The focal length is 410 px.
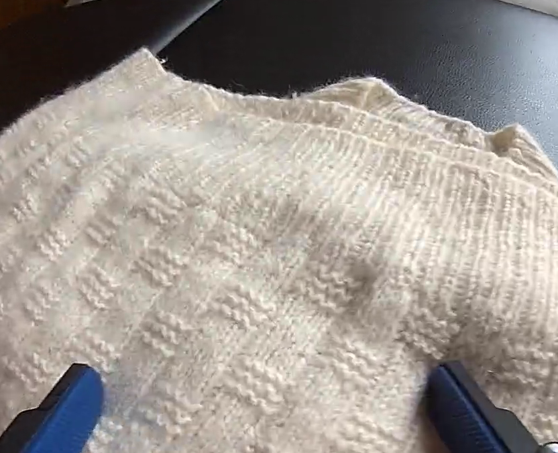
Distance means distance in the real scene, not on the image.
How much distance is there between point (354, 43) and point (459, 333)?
237 mm

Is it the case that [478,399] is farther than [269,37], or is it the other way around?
[269,37]

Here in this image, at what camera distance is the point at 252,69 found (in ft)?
0.909

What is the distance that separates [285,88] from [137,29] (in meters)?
0.231

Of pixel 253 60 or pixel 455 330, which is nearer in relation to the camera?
pixel 455 330

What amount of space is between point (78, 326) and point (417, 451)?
0.108 m

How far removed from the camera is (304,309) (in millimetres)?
117

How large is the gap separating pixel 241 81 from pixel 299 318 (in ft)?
0.659

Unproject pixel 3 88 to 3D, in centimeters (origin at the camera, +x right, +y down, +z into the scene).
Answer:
(-31.9, -16.6, 38.6)

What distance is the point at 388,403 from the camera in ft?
0.325

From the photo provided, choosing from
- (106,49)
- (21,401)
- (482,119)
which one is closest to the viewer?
(21,401)

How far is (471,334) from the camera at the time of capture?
4.12 inches

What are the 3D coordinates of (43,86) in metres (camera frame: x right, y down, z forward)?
(-0.234, -0.144, 0.351)

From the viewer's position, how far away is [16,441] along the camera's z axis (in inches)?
2.48

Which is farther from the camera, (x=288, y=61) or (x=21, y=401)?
(x=288, y=61)

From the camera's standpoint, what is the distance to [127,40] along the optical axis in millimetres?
367

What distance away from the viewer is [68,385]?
86mm

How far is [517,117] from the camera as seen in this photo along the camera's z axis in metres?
0.205

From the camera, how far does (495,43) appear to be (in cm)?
25.6

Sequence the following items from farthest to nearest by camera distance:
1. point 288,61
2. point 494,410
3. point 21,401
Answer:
point 288,61
point 21,401
point 494,410

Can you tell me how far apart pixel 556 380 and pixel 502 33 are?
0.279 m

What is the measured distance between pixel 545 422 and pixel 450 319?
42mm

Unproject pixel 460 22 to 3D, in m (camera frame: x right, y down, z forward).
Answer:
(0.147, -0.165, 0.281)
